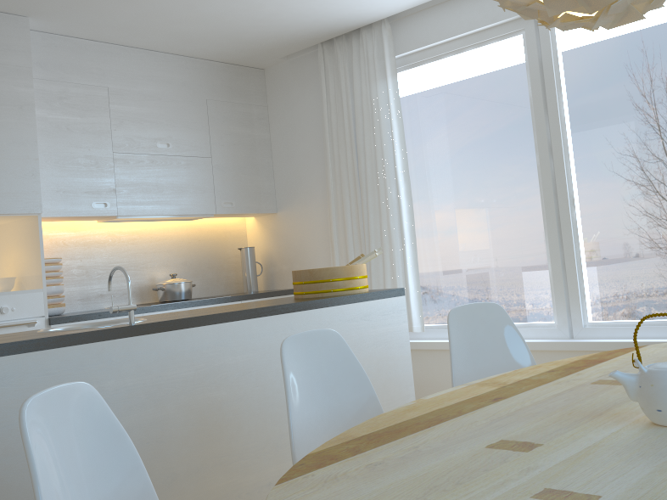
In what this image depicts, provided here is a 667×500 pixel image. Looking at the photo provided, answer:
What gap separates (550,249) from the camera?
4398 millimetres

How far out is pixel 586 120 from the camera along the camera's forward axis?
13.9 ft

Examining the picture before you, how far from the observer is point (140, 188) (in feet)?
16.5

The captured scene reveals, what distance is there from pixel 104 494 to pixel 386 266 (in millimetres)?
3567

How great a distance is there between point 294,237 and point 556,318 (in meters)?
2.18

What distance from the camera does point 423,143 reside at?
16.5ft

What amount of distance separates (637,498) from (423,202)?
406 centimetres

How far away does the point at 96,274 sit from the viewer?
17.0 feet

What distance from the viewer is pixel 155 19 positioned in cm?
457

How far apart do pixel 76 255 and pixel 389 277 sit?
2113 millimetres

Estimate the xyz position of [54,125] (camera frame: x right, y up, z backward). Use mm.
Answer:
(-1721, 771, -4622)

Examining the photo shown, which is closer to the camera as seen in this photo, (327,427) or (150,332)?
(327,427)

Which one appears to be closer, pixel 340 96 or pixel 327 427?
pixel 327 427

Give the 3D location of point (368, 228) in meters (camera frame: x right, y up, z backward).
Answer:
(0.24, 0.15, -5.14)

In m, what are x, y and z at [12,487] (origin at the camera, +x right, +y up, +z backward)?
(-0.97, -0.72, -2.31)

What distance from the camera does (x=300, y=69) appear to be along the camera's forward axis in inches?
223

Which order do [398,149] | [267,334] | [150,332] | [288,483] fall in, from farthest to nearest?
1. [398,149]
2. [267,334]
3. [150,332]
4. [288,483]

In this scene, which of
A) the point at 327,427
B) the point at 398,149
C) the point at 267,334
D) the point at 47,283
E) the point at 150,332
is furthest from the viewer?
the point at 398,149

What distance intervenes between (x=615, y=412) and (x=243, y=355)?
67.0 inches

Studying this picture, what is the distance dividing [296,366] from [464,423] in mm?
719

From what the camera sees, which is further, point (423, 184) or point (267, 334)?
point (423, 184)

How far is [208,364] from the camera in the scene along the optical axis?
2.87 meters

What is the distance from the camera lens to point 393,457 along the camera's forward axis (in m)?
1.40
